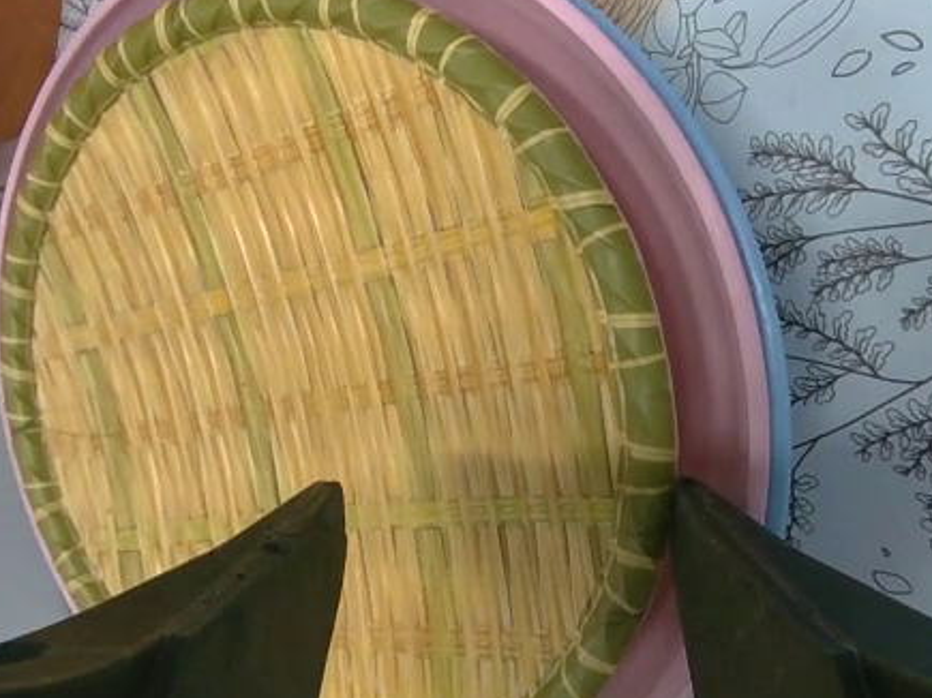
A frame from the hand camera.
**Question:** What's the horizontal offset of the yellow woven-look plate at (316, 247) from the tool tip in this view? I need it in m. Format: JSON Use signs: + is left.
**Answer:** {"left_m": 0.040}

